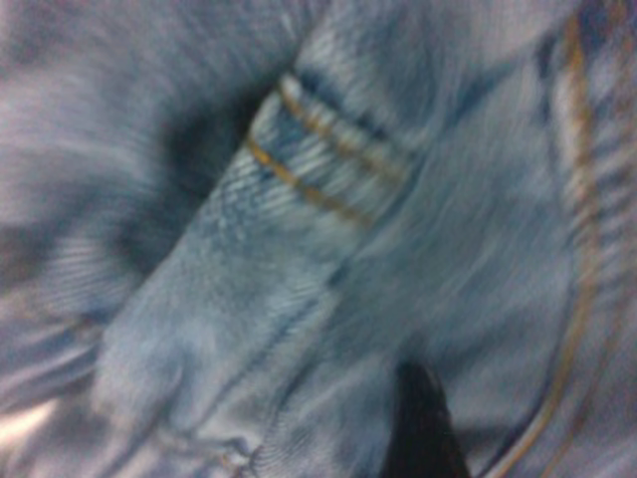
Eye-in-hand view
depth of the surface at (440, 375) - 5 inches
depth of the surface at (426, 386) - 5 inches
